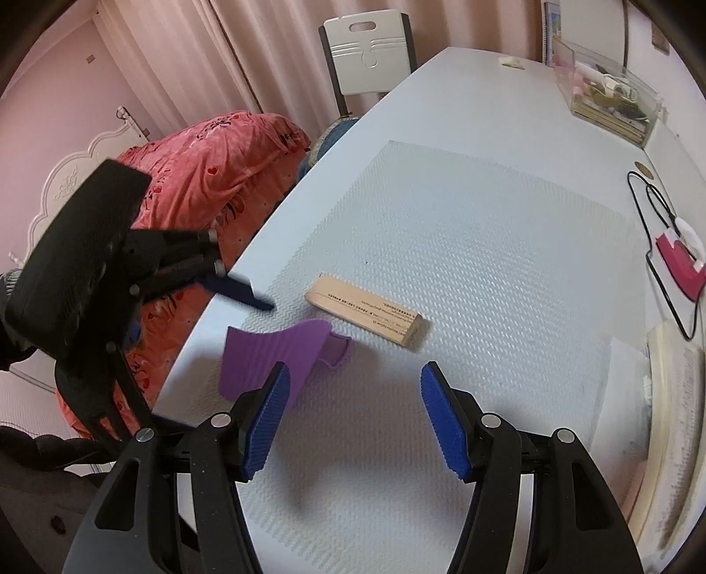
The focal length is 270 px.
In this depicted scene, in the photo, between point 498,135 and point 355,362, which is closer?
point 355,362

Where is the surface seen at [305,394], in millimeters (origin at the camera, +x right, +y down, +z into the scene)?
(-35, 71, 195)

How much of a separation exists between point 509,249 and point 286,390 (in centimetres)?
21.3

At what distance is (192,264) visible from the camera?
0.523ft

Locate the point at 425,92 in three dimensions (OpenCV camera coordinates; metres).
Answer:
(0.143, -0.403, 0.404)

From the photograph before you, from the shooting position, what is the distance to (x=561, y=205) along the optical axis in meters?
0.218

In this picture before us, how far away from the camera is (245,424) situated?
7.6 centimetres

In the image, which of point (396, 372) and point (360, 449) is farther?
point (396, 372)

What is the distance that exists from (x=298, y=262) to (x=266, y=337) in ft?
0.338

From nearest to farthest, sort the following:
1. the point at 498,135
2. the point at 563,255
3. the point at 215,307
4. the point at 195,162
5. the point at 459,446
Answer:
the point at 459,446 < the point at 563,255 < the point at 215,307 < the point at 498,135 < the point at 195,162

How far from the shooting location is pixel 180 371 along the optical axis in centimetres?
23.4

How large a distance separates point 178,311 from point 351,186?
1035mm

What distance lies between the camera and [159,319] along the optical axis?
91.2 cm

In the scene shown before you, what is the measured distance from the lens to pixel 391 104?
1.304 feet

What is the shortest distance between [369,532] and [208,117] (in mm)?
2422

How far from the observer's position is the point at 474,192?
0.825ft

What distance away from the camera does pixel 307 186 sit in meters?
0.317
